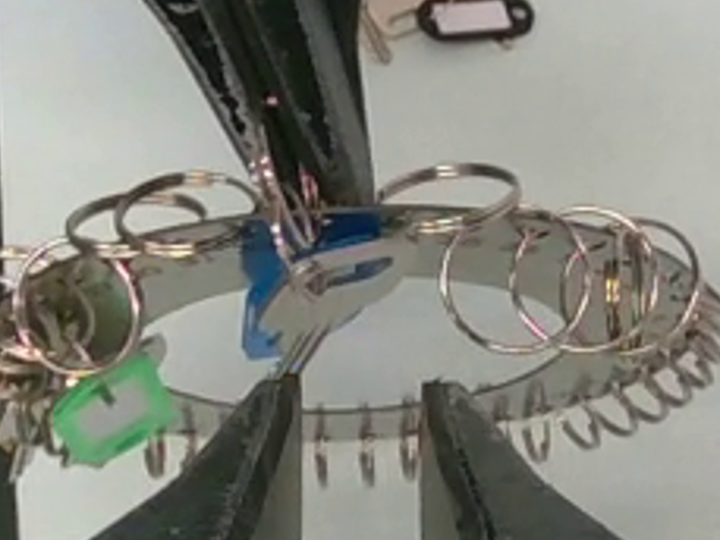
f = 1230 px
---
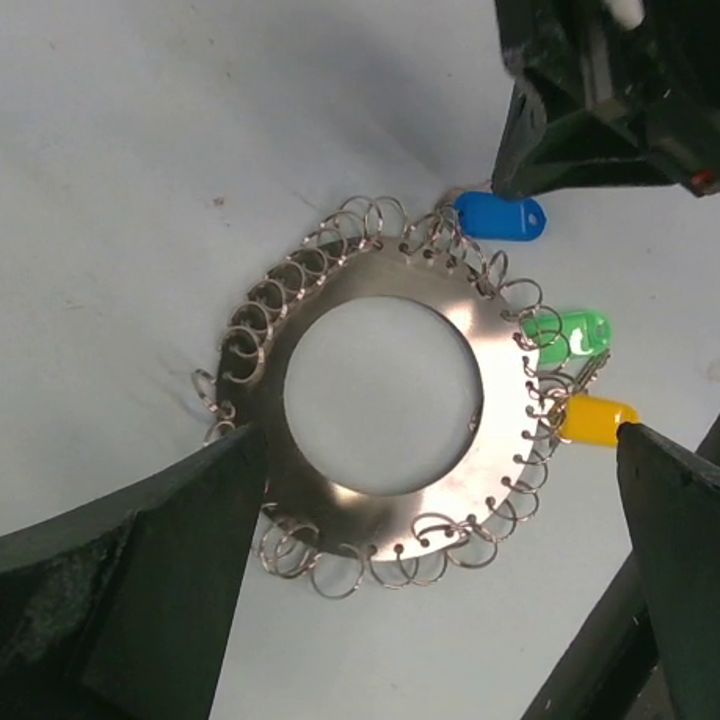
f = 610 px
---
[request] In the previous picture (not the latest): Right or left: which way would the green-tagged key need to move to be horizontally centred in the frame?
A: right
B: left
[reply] A: right
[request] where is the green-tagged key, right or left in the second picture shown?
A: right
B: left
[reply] A: right
